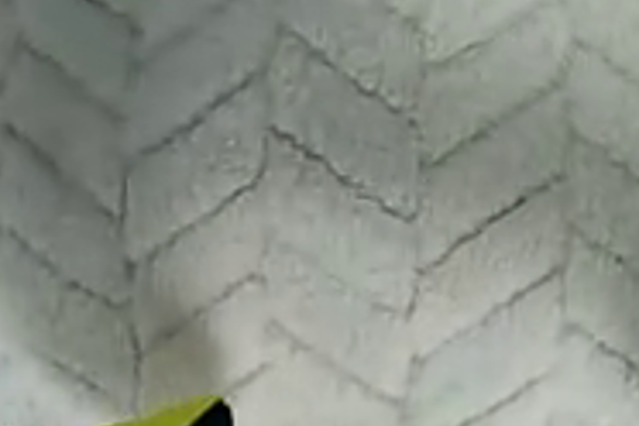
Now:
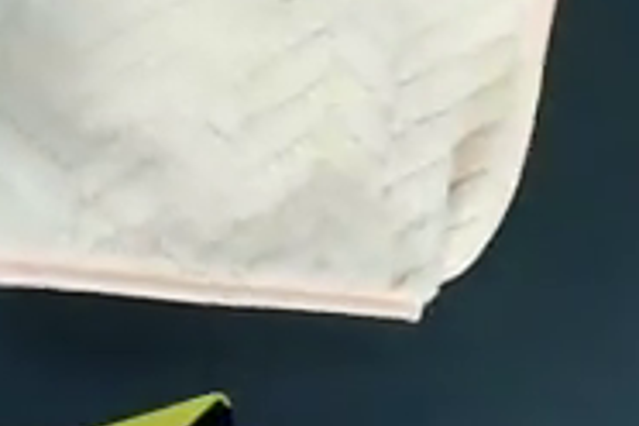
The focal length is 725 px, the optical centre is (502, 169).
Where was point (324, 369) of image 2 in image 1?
out of view
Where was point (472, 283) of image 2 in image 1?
out of view
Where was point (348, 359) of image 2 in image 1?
out of view
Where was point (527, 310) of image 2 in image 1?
out of view
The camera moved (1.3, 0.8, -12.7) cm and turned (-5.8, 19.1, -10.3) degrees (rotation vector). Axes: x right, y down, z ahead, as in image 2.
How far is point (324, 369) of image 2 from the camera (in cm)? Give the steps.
Match in image 1: out of view, so can't triangulate
Estimated depth ≈ 26.0 cm
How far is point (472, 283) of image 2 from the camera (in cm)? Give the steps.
Match in image 1: out of view, so can't triangulate
Estimated depth ≈ 28.3 cm
